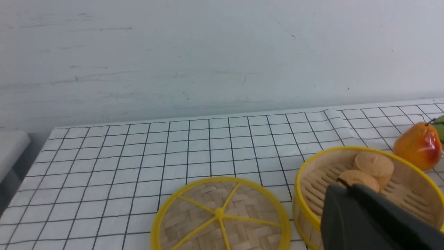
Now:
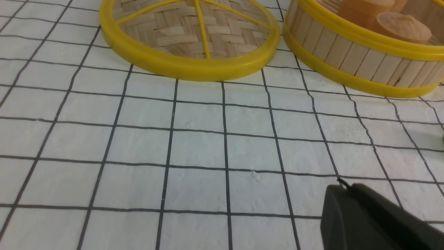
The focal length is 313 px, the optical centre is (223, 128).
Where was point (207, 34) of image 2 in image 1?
out of view
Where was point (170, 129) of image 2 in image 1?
out of view
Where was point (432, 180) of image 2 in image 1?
out of view
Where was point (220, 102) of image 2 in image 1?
out of view
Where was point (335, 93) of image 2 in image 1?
out of view
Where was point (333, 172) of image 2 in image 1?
out of view
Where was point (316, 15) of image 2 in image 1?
[315, 225]
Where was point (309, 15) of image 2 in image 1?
[309, 222]
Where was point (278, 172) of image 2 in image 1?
out of view
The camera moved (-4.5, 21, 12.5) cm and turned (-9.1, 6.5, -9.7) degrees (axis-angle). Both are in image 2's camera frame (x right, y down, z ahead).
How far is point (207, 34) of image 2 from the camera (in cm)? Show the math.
Match in image 1: out of view, so can't triangulate
Depth ≈ 35.0 cm
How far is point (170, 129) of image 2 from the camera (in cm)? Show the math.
Match in image 1: out of view, so can't triangulate
Depth ≈ 27.8 cm
